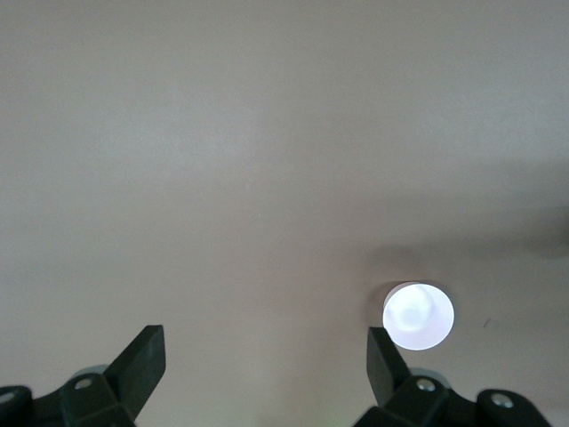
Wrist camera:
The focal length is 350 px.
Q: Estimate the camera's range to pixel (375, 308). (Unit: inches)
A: Roughly 24.4 in
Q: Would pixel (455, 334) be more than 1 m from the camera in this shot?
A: No
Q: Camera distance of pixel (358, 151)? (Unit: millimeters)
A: Roughly 578 mm
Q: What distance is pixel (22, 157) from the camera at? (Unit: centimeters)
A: Roughly 60.6 cm
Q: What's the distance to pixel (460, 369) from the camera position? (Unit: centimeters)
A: Roughly 63.0 cm
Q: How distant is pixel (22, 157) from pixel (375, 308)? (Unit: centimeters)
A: Roughly 68.4 cm
